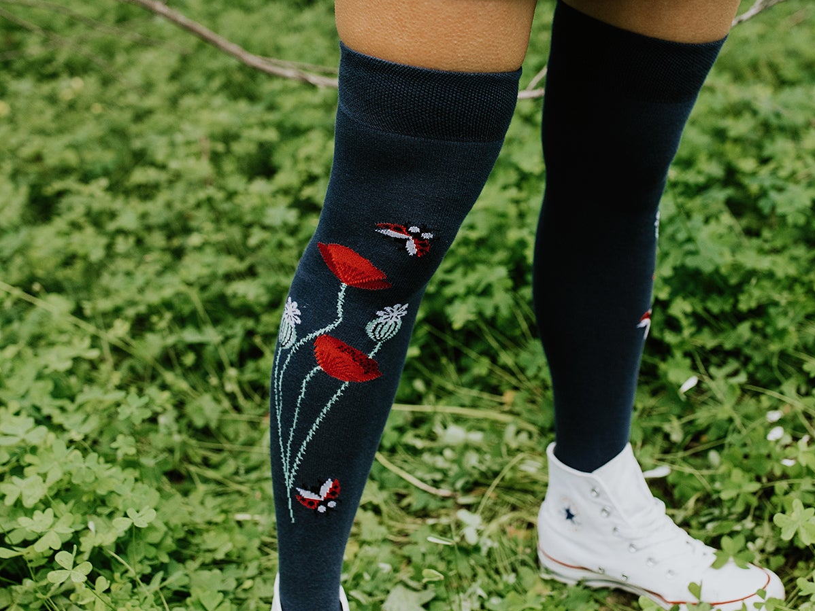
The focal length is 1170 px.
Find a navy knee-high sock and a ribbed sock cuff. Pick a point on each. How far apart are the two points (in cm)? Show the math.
Navy knee-high sock: at (369, 295), depth ≈ 100.6 cm
Ribbed sock cuff: at (427, 98), depth ≈ 93.7 cm
Gap across the image ≈ 16.6 cm
Depth gap = 100.6 − 93.7 = 6.9 cm
Straight-line distance = √(gap across the image² + depth gap²) = √(16.6² + 6.9²) = 18.0 cm
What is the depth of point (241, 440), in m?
1.641
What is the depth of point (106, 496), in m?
1.345
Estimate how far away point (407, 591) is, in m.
1.404
